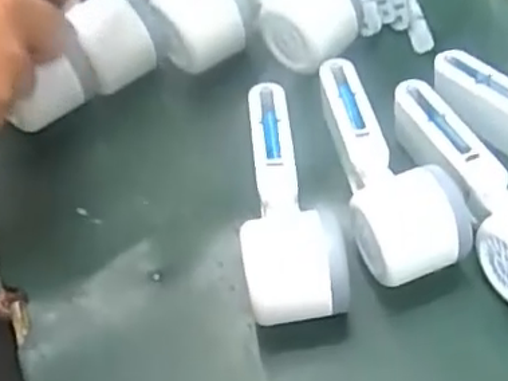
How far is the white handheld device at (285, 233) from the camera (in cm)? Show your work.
Endpoints: (265, 82), (305, 320)
Physical size: about 14.5 cm
Size in the image = sqrt((305 - 265)^2 + (320 - 82)^2) = 241 px
Focal length: about 780 px
Depth = focal length * physical size / size in the image = 780 * 14.5 / 241 = 46.9 cm
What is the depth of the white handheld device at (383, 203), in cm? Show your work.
Endpoints: (336, 58), (429, 275)
Physical size: about 14.6 cm
Size in the image = sqrt((429 - 336)^2 + (275 - 58)^2) = 236 px
Depth = focal length * physical size / size in the image = 780 * 14.6 / 236 = 48.3 cm
